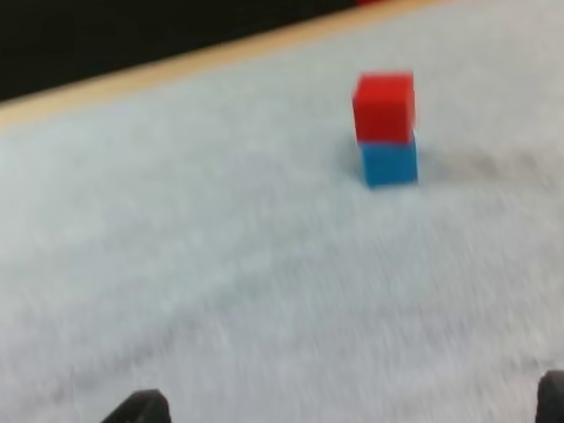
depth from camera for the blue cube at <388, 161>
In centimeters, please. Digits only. 52.7
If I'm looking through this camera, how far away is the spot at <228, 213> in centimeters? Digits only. 54.9
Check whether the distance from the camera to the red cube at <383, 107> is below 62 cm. yes
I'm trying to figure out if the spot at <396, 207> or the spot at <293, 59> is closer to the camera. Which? spot at <396, 207>
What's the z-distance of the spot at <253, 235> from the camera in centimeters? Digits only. 52.4
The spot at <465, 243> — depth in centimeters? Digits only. 48.4
